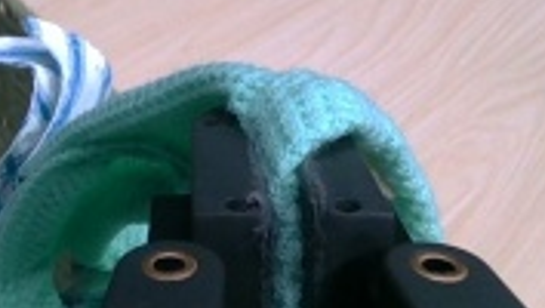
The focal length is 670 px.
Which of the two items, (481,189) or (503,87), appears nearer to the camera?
(481,189)

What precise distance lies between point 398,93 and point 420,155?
53mm

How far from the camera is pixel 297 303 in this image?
84 mm

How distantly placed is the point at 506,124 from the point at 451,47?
0.075 m

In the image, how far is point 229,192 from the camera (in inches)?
3.27

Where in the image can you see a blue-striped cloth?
[75,75]

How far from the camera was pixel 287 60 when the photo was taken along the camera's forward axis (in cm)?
45.7

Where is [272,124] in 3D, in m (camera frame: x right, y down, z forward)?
(0.000, -0.004, 0.094)

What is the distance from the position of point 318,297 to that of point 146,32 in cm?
38.2

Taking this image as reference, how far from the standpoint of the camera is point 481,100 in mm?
480

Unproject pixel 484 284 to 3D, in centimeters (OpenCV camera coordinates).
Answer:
(2.2, 1.3, 7.3)

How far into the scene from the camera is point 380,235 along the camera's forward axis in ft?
0.264

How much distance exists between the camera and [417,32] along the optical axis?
0.511 meters

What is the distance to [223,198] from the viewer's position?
82 millimetres

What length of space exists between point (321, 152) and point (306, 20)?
0.406m

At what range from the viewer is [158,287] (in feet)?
0.225

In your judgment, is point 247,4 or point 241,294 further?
point 247,4
